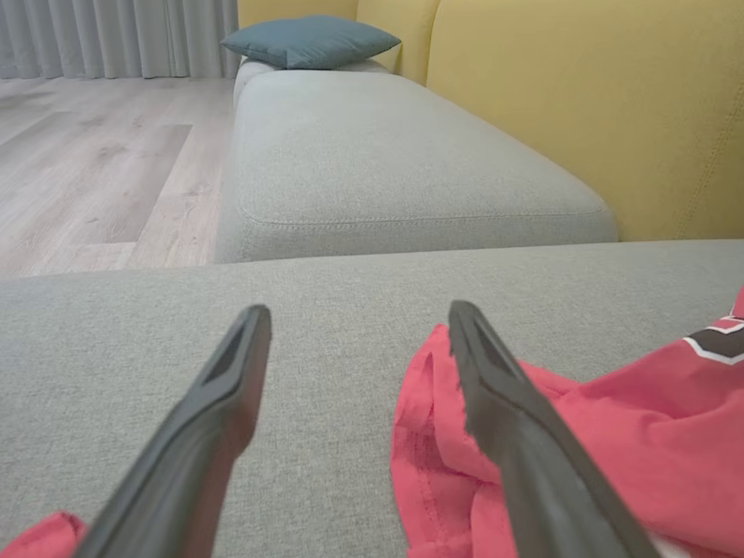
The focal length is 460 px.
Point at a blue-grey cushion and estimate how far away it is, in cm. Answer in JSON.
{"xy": [309, 40], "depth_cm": 151.5}
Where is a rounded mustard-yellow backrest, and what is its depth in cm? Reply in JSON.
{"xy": [649, 88], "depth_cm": 63.7}
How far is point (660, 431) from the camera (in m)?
0.18
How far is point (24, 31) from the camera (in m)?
3.01
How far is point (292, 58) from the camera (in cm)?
146.8
